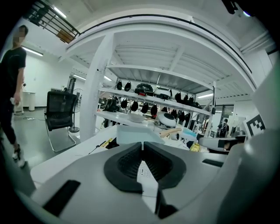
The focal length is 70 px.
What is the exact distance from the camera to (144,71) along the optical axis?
0.99 m

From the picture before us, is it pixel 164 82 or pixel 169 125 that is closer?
pixel 169 125

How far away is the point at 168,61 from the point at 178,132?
217.3 centimetres

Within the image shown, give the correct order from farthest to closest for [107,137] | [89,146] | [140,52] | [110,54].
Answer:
[140,52], [110,54], [107,137], [89,146]

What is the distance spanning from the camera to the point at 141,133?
1.227 ft

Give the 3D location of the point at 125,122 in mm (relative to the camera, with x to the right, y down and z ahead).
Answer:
(-224, 174, 960)

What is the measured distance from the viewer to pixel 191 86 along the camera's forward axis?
100.2cm

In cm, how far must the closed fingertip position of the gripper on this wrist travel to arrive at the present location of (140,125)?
83.8

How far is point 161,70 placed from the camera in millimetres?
834

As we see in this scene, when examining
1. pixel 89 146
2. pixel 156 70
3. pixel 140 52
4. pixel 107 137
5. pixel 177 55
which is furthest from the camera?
pixel 140 52

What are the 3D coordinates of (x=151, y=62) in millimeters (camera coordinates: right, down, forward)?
(404, -1747, 2059)

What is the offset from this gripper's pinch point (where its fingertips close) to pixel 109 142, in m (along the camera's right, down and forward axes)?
(-0.136, 0.077, 0.131)

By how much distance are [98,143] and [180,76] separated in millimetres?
1159

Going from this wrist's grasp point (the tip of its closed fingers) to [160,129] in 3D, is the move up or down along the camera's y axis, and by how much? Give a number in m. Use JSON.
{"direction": "down", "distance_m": 0.213}

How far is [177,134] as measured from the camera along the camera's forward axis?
79.1 cm

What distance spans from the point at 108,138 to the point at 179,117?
4.855 feet

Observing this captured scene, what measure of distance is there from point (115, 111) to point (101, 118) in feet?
8.87

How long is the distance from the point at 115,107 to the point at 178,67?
2440 mm

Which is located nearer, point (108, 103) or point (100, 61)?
point (100, 61)

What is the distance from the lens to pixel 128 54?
5.979 feet

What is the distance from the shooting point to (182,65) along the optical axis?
67.64 inches

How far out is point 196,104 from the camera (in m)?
0.86

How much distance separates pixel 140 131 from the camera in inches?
15.08

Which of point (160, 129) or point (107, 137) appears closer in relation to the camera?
point (107, 137)

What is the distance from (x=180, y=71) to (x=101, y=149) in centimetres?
300.2

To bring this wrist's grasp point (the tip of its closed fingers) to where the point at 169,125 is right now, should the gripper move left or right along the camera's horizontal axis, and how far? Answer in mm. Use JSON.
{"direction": "right", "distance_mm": 400}

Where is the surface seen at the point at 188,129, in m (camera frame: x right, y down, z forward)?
(0.896, 0.361, 1.065)
